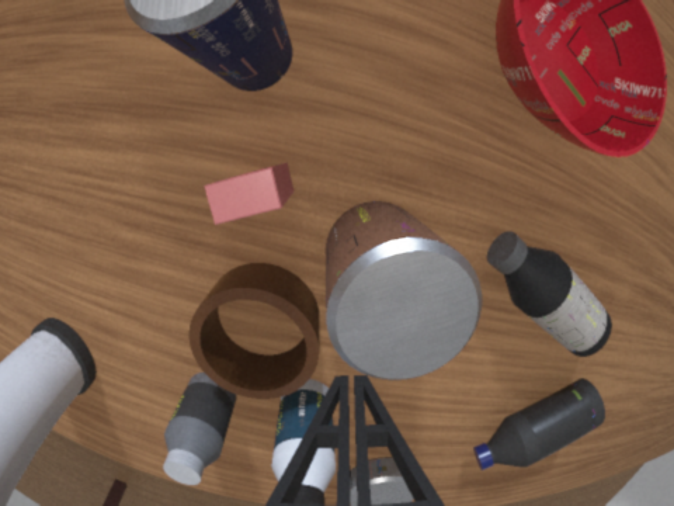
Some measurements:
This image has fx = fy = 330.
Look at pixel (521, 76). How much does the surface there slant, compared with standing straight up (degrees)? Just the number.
11
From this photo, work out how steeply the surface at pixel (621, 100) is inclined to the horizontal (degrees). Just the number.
66
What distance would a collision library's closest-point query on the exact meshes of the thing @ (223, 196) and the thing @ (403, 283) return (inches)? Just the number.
1.4
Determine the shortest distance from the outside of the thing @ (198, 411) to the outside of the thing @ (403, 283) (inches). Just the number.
5.7
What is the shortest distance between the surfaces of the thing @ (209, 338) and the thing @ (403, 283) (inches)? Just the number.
0.9
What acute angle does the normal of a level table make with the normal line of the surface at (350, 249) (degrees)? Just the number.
90
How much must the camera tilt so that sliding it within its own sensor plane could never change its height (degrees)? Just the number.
18
